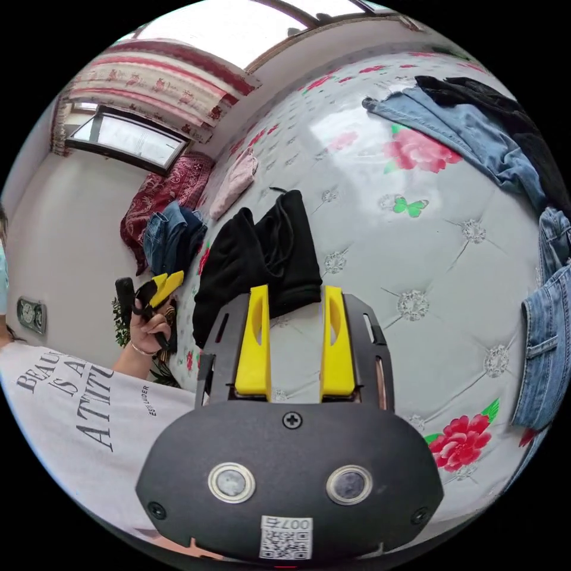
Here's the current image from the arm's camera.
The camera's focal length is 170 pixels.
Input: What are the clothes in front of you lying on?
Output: A shiny pale surface with a floral print
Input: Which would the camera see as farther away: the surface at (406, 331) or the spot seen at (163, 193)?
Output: The spot seen at (163, 193).
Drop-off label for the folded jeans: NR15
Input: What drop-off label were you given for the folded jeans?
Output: The drop-off label for the folded jeans is NR15.
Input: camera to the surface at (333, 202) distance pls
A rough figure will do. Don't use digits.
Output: Twenty-six centimetres.
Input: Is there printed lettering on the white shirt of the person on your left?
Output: Yes, there is.
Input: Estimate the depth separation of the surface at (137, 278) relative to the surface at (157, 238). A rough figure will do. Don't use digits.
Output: Sixty-eight centimetres.
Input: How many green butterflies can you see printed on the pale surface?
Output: I can see one green butterfly.
